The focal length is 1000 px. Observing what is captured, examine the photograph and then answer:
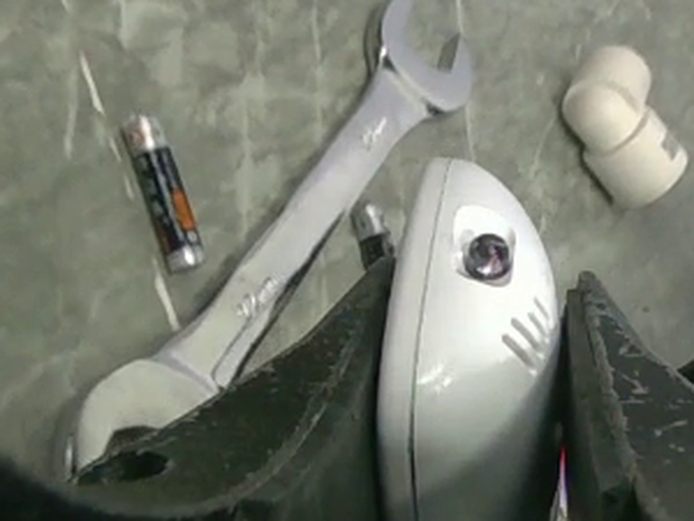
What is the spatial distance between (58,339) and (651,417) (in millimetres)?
193

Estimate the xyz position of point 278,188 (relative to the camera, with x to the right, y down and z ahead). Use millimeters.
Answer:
(-19, -22, 314)

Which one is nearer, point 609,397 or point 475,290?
point 609,397

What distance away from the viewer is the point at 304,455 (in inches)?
3.28

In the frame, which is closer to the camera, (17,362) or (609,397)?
(609,397)

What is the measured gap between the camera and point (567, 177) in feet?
1.376

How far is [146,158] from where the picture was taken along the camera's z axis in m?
0.278

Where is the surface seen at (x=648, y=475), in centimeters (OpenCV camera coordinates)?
(2.3, 1.7, 7.6)

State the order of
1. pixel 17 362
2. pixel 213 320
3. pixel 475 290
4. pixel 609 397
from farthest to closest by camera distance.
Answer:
pixel 213 320 > pixel 17 362 > pixel 475 290 > pixel 609 397

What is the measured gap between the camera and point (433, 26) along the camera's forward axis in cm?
38.6

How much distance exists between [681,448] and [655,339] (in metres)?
0.365

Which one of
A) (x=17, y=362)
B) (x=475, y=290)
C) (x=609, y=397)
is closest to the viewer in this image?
(x=609, y=397)

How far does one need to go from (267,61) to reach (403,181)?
6.4 centimetres

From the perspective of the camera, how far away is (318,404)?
96 mm

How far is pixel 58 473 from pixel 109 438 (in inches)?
0.50

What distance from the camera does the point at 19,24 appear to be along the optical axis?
273 millimetres

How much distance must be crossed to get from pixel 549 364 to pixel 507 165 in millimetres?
285

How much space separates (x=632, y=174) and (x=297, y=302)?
0.581 ft

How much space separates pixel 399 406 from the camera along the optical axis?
11.0 cm

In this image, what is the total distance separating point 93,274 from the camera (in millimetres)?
268

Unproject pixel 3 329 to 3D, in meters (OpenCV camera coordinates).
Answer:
(-0.077, 0.015, 0.250)

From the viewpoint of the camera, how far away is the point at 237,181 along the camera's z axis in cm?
30.5
